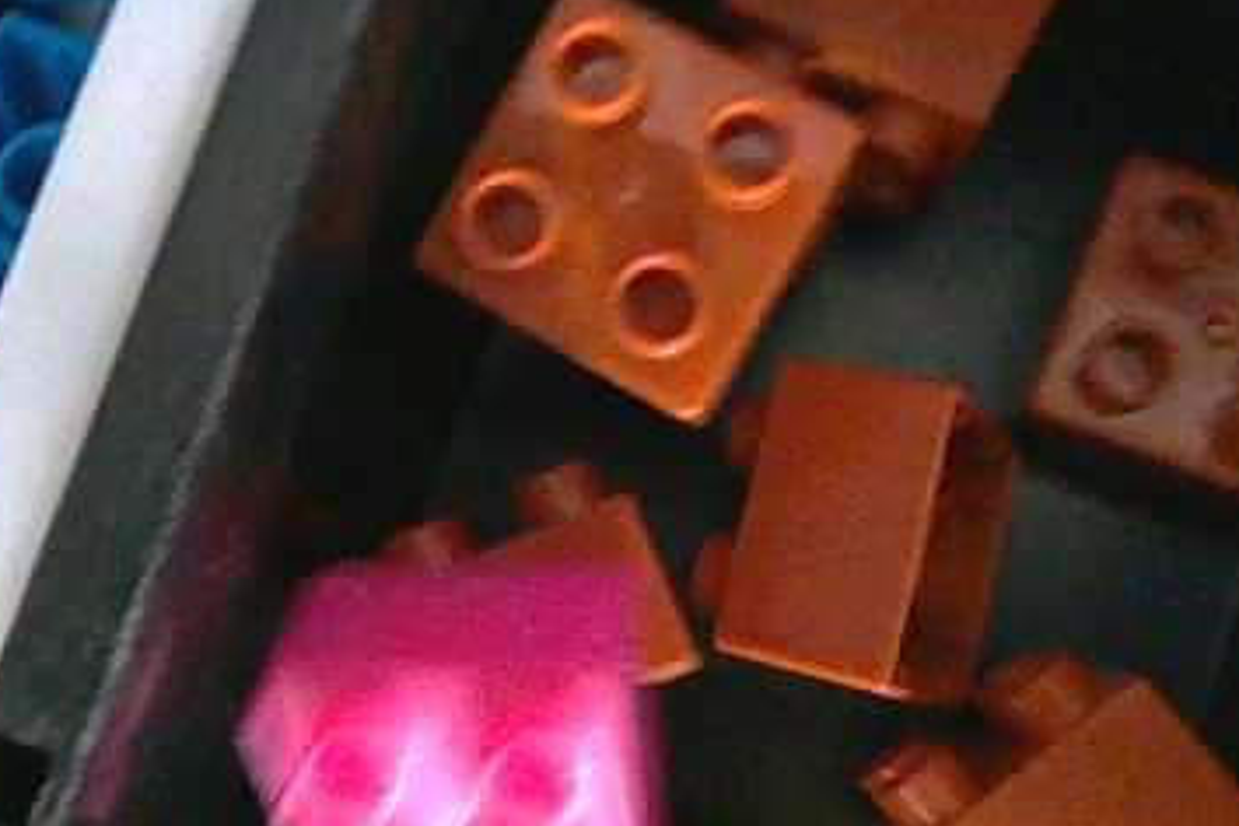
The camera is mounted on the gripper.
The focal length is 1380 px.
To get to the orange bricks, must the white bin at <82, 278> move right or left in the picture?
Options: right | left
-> right
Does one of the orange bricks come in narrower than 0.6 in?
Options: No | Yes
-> No
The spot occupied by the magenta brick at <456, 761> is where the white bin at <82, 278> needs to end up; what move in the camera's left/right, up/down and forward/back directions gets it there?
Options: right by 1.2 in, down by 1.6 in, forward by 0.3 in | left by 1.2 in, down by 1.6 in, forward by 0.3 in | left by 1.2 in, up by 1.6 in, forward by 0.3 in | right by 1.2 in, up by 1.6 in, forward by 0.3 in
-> right by 1.2 in, down by 1.6 in, forward by 0.3 in
